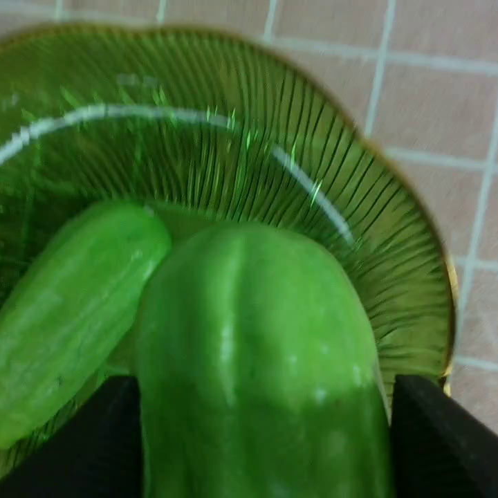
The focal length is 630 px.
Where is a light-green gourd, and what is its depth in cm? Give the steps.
Pixel: (65, 321)
Edge pixels: (15, 286), (107, 358)
Span in the image = √((107 - 15)² + (358 - 286)²) = 117 px
Real span ≈ 4.9 cm
Distance from the camera = focal length × real span / span in the image = 630 × 4.9 / 117 = 26.4 cm
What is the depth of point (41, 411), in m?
0.25
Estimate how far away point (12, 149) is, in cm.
27.7
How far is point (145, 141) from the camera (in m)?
0.27
